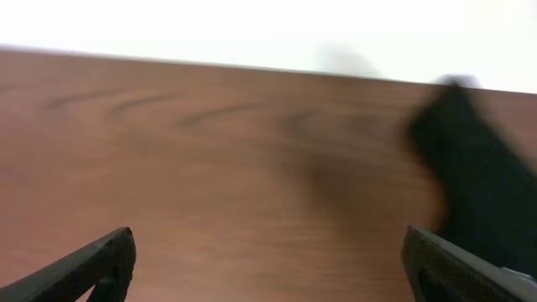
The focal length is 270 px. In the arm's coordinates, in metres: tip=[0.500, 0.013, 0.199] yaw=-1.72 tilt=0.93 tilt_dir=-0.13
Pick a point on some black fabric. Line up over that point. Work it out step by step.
Black fabric: at (489, 184)
Going straight down, the gripper lands at: (271, 281)
Offset right in the picture ≈ 0.245 m
Offset up in the picture ≈ 0.099 m
Picture right, in the arm's axes = (cos(yaw), sin(yaw)) = (cos(-1.72), sin(-1.72)) = (-0.149, -0.989)
Picture up, in the arm's axes = (-sin(yaw), cos(yaw)) = (0.989, -0.149)
Move = offset right · picture right + offset up · picture up = 0.245 · (-0.149, -0.989) + 0.099 · (0.989, -0.149) = (0.061, -0.257) m
Target = tip + move = (0.500, 0.013) + (0.061, -0.257) = (0.561, -0.244) m
Length of the move = √(0.061² + (-0.257)²) = 0.264 m
Lined up to begin with (within 0.02 m)? 0.264 ≥ 0.02, so no
